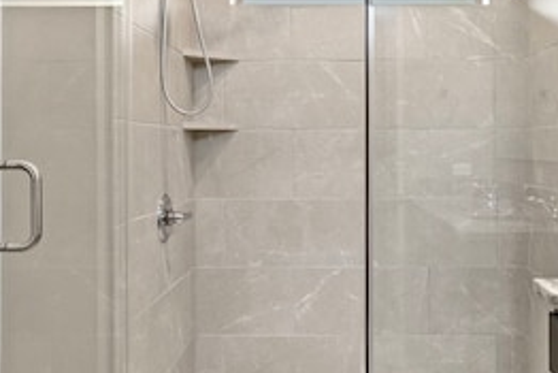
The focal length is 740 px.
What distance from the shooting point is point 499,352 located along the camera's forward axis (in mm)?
2207

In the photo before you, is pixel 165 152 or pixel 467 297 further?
pixel 165 152

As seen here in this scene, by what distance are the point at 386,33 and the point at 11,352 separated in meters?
1.31

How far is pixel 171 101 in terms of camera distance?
2.76m

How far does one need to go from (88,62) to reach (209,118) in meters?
1.37

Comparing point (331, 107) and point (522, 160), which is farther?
point (331, 107)

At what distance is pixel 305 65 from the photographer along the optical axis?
10.3 ft

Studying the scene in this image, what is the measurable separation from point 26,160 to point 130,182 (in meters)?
0.77

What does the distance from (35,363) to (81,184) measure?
43 cm

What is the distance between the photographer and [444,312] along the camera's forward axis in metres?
2.20

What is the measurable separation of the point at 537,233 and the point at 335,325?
1292 millimetres

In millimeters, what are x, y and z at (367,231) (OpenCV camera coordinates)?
(268, 132, 2193)

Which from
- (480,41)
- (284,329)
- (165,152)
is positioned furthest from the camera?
(284,329)

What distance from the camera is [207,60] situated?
2.98m

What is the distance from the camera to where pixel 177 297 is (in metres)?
2.92

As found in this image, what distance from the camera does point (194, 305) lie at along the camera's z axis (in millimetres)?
3248

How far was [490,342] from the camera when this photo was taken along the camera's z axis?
2.19 m

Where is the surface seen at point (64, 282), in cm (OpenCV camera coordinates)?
(-46, 21, 166)

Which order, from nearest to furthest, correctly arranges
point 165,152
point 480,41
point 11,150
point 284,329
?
1. point 11,150
2. point 480,41
3. point 165,152
4. point 284,329

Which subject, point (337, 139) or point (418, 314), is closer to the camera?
point (418, 314)

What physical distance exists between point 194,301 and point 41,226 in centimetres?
182

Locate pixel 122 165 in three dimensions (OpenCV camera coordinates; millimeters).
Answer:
(-438, -63, 2135)

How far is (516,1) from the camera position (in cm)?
206
